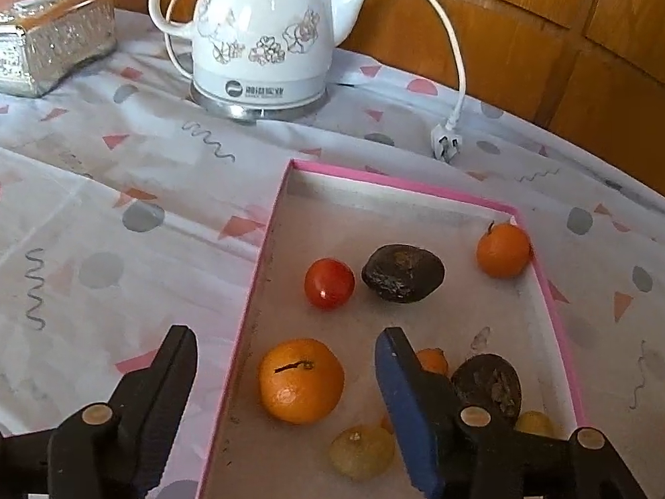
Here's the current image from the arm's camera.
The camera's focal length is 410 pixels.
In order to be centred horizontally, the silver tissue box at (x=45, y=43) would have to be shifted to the right.
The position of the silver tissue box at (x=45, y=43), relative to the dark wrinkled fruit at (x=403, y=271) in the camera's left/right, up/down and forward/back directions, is 34.9 centimeters to the left, 23.8 centimeters up and 16.0 centimeters forward.
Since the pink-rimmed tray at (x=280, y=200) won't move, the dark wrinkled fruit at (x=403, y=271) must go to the left in the image to meet it.
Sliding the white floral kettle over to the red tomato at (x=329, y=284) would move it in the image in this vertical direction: down.
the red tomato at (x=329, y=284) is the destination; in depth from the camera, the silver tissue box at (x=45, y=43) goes closer
